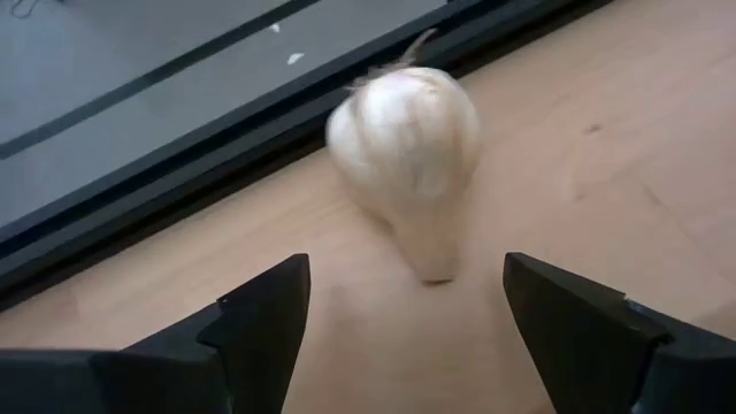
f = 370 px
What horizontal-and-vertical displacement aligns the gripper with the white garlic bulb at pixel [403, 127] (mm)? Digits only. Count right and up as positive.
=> (-2, 43)
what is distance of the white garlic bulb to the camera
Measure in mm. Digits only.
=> 95
